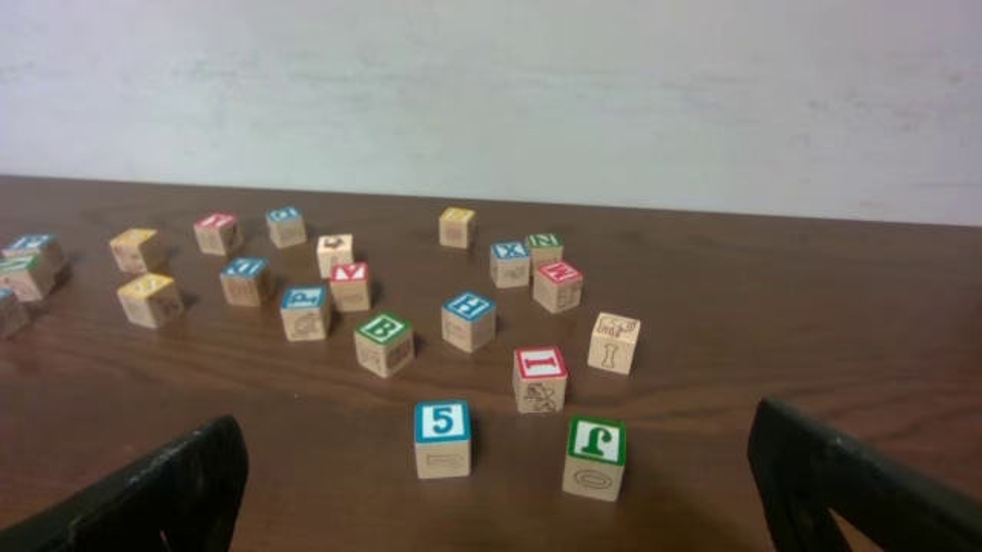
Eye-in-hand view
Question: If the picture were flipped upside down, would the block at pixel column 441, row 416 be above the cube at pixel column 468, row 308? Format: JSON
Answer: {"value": "yes"}

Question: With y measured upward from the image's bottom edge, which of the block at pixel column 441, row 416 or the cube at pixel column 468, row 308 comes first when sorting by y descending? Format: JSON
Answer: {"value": "the cube"}

